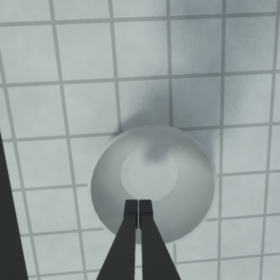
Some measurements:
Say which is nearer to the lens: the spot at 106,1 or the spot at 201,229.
the spot at 106,1
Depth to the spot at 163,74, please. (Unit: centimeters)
approximately 20.9 centimeters
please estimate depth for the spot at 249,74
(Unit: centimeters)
approximately 21.4 centimeters
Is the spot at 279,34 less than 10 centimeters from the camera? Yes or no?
no
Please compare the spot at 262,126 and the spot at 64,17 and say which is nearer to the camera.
the spot at 64,17
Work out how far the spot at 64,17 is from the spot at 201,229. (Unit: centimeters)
approximately 29.0 centimeters
